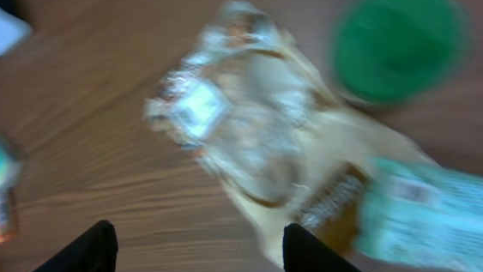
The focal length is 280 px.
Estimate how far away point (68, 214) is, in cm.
37.1
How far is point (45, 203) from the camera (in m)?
0.387
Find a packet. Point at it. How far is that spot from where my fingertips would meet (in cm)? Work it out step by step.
Where the fingertips would meet: at (205, 236), depth ≈ 9.5 cm
Packet: at (420, 221), depth ≈ 19.9 cm
Ahead = object depth - fingertip depth = 19.9 - 9.5 = 10.4 cm
Right of the fingertips ≈ 15.5 cm
Down from the fingertips ≈ 2.8 cm
Total distance = √(ahead² + right² + down²) = √(10.4² + 15.5² + 2.8²) = 18.9 cm
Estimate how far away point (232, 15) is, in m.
0.241
